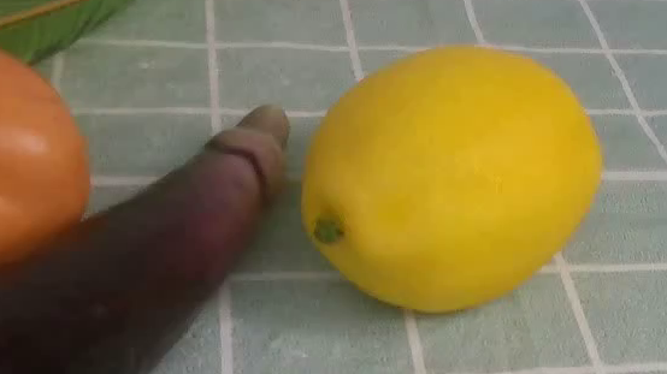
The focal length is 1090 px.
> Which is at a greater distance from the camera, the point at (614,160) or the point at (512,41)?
point at (512,41)
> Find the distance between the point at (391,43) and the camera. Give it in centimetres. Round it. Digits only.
40
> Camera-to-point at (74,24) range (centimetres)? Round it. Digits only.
37
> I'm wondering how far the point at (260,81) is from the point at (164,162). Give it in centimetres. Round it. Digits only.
5
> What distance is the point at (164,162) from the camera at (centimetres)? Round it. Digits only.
34
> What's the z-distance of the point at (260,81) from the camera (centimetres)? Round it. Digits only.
38
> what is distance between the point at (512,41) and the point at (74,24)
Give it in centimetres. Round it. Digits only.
15
